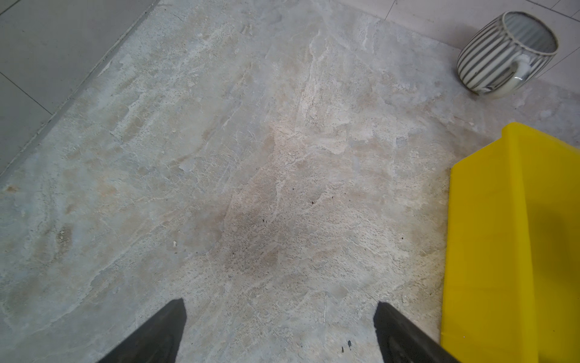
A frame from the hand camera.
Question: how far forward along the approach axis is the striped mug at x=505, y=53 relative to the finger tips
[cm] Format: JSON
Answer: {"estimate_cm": 24.3}

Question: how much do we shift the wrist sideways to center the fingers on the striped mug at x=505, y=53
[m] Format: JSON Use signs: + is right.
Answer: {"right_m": 0.285}

